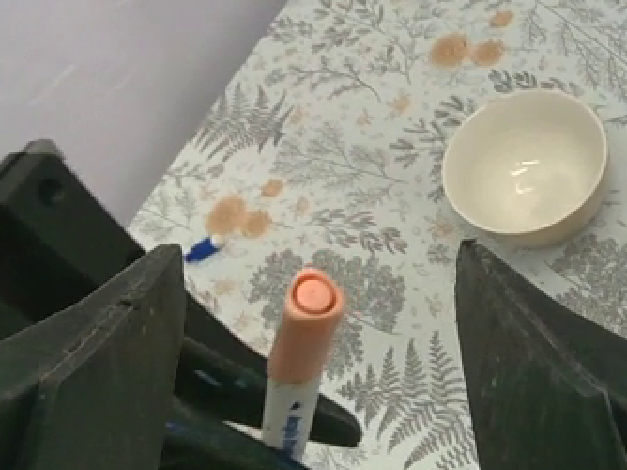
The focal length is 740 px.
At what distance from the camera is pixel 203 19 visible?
2.663 ft

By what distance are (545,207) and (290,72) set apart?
0.339 m

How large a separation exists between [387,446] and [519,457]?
0.448 meters

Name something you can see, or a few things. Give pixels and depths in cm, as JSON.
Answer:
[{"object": "cream bowl", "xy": [526, 166], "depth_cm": 55.4}, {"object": "capped pen", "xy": [295, 399], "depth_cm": 17.5}]

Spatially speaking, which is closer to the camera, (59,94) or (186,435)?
(186,435)

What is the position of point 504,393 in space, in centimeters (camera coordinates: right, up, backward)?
(2.8, -2.3, -11.0)

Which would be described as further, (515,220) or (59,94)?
(59,94)

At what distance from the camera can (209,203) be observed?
74.4 cm

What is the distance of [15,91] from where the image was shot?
69.8 centimetres

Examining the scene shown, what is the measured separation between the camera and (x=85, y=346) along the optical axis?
3.70 inches

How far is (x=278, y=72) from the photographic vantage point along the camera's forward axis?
2.569ft

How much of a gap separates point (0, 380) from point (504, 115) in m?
0.504

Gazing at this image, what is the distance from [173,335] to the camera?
0.139 meters

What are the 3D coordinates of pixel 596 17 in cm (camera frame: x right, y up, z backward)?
(24.0, 18.4, -60.5)

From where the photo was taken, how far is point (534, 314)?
105 millimetres

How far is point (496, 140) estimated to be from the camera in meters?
0.551

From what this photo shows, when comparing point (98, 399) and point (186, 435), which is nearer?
point (98, 399)
